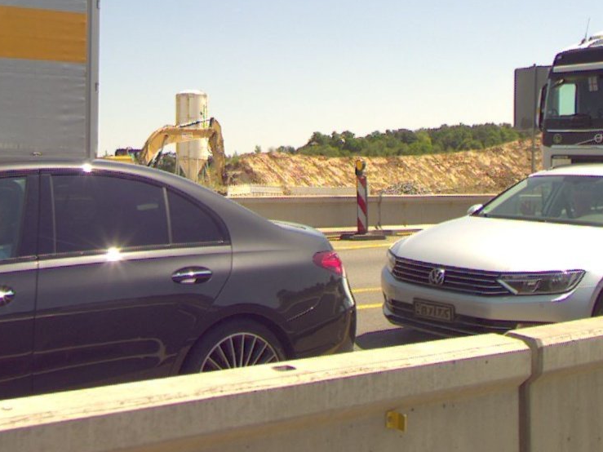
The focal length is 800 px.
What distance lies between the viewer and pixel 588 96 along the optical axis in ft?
53.2

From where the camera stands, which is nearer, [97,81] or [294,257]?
[294,257]

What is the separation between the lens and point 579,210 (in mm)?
7943

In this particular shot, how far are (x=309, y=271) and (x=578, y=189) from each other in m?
4.22

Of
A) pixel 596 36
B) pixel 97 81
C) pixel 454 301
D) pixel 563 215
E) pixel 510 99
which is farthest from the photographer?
pixel 510 99

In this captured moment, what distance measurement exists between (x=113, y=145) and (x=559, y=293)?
469cm

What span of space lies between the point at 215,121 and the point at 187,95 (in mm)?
11500

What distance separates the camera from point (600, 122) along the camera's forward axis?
1474 cm

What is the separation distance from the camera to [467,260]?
20.0 ft

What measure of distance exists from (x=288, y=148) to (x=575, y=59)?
63.1 m

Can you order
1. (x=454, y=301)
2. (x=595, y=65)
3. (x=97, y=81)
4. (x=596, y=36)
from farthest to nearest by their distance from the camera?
(x=596, y=36)
(x=595, y=65)
(x=97, y=81)
(x=454, y=301)

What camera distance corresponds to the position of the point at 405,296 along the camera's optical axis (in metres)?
6.27

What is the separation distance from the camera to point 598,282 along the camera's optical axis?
241 inches

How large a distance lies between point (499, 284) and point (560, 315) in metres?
0.41

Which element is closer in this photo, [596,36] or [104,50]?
[104,50]

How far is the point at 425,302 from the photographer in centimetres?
633

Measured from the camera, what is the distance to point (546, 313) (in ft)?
19.2

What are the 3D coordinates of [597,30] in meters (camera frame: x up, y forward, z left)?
(3.60, 16.13, -5.52)

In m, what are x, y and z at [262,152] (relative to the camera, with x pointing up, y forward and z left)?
(6.51, 74.47, 3.76)

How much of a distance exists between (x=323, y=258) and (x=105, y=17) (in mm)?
4809

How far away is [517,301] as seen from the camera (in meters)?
5.86

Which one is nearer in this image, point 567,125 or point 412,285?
point 412,285

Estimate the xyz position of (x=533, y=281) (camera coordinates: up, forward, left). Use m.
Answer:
(-0.35, 5.98, -1.56)
